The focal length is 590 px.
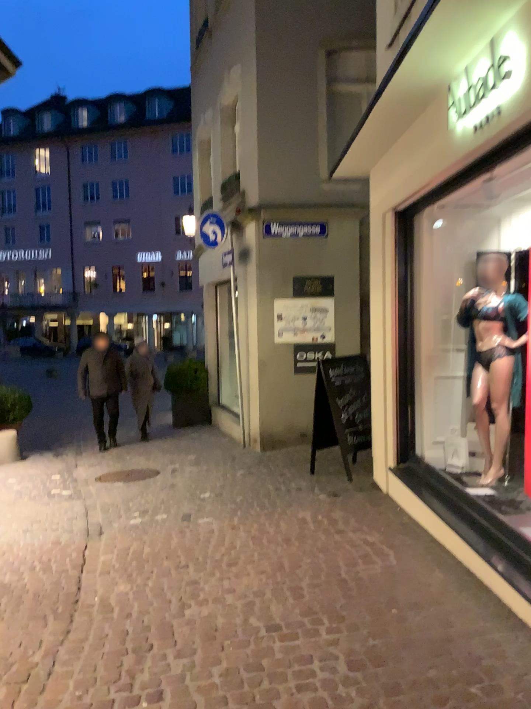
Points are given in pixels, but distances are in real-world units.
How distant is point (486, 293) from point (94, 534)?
356 centimetres

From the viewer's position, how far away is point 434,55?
3100 millimetres

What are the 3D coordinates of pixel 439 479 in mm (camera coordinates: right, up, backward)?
(1312, -989, -4383)

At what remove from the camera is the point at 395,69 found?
3.31 m

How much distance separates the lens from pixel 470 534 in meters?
3.58

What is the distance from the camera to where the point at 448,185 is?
388 centimetres

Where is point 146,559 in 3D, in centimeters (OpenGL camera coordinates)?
(-79, -143, -393)

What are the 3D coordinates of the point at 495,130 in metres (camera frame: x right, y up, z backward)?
(1.18, 1.11, -3.00)

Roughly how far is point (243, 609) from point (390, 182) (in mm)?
3373

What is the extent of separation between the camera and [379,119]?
413cm

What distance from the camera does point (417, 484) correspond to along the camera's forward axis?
4574mm

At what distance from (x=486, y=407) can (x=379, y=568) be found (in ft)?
5.48

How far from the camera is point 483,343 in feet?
14.8

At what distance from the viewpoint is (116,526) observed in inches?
185

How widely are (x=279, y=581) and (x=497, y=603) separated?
1189 mm

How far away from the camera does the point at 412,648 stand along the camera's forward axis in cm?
260

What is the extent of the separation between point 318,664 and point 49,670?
118 centimetres

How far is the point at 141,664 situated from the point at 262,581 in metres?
0.99
